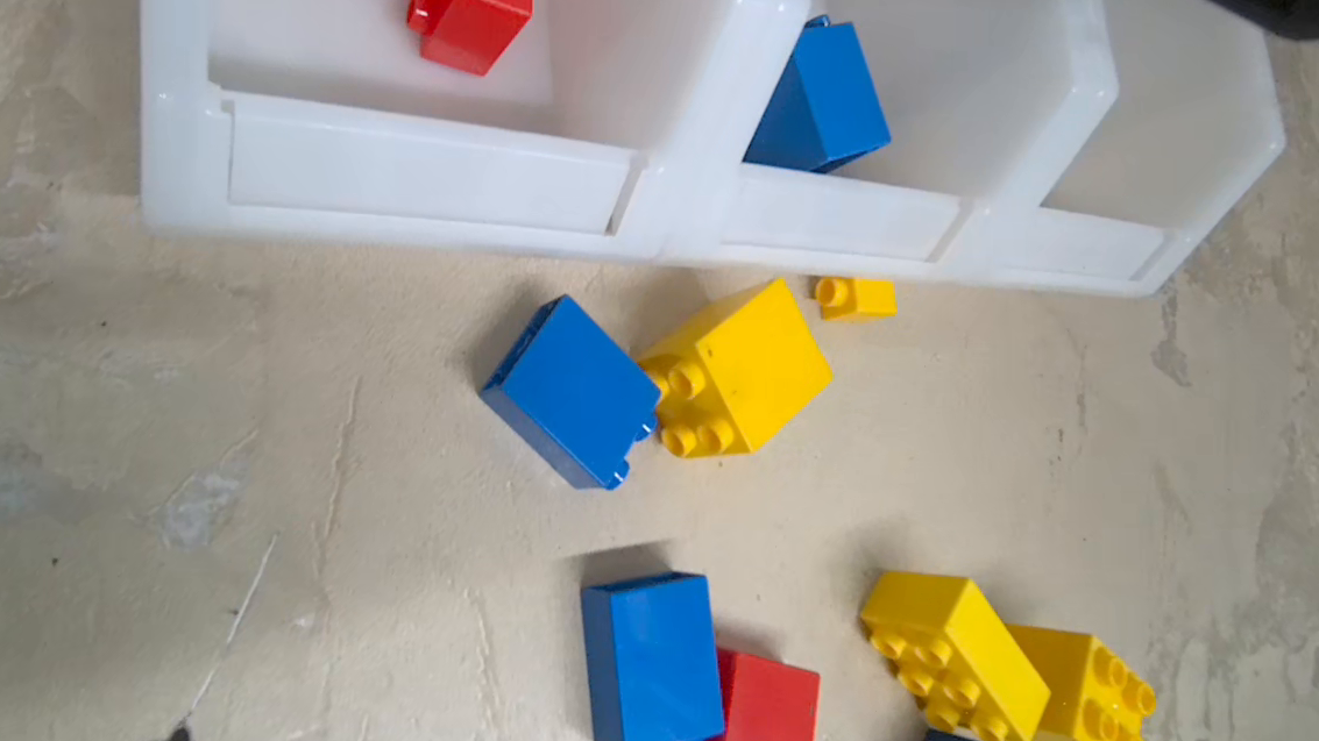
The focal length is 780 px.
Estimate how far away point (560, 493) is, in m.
0.216
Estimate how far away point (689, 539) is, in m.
0.233
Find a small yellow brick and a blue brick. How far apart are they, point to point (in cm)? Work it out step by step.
Small yellow brick: pixel (934, 626), depth ~ 23.4 cm
Blue brick: pixel (646, 621), depth ~ 20.4 cm
Offset across the image ~ 9.1 cm
Depth offset = 23.4 - 20.4 = 3.0 cm
Total distance = sqrt(offset across the image**2 + depth offset**2) = sqrt(9.1**2 + 3.0**2) = 9.6 cm
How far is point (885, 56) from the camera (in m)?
0.274
